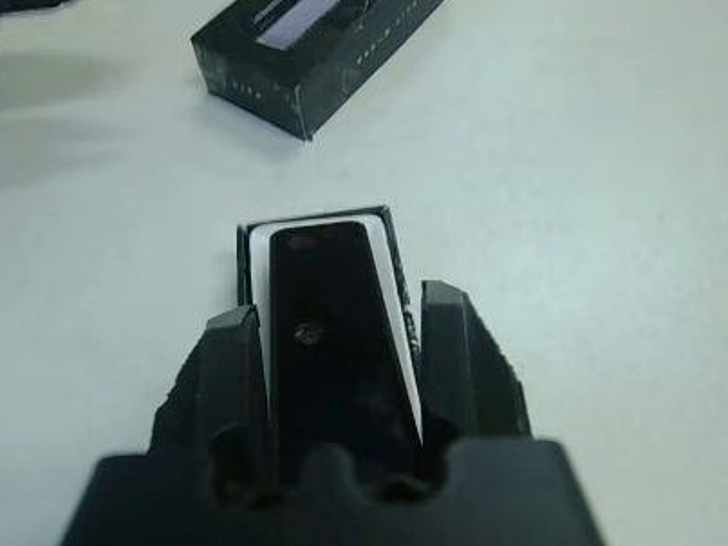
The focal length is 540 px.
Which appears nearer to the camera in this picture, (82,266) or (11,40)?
(82,266)

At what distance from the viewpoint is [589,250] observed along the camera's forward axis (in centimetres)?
18.8

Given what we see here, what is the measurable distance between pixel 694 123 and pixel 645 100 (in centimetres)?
2.0

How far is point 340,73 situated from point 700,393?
167mm

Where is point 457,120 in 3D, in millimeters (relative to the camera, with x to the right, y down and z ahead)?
(37, -60, 222)

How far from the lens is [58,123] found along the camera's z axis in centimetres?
23.0

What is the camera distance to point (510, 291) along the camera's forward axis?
18.0 cm

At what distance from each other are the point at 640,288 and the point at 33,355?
0.202m

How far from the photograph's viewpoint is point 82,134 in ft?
0.741

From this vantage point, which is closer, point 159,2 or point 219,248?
point 219,248

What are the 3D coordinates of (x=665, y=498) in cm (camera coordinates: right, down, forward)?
(8.3, 6.2, 14.5)

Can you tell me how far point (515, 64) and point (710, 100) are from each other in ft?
0.250

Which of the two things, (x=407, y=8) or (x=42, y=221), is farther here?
(x=407, y=8)

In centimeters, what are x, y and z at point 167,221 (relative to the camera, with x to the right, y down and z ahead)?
(-7.4, -1.9, 20.1)

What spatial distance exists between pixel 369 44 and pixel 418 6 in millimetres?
36

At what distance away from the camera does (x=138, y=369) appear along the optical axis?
169mm

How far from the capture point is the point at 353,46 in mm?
216

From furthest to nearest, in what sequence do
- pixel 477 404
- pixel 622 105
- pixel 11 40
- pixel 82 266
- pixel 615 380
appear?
1. pixel 11 40
2. pixel 622 105
3. pixel 82 266
4. pixel 615 380
5. pixel 477 404

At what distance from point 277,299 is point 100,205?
9.8cm

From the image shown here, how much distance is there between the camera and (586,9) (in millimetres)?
253

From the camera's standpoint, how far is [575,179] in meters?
0.204

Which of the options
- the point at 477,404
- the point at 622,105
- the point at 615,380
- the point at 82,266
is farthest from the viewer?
the point at 622,105

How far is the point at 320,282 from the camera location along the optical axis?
0.516ft
